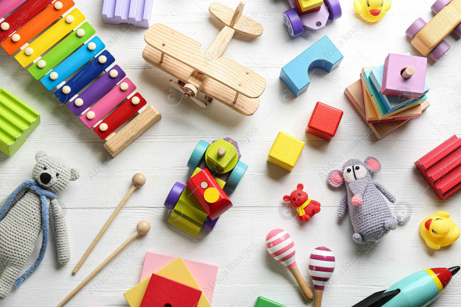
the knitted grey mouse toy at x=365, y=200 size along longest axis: 0.094 metres.
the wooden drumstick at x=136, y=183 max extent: 0.135 metres.
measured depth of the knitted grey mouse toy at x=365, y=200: 0.549 metres.
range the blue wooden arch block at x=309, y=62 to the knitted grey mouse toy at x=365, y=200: 0.174 metres.
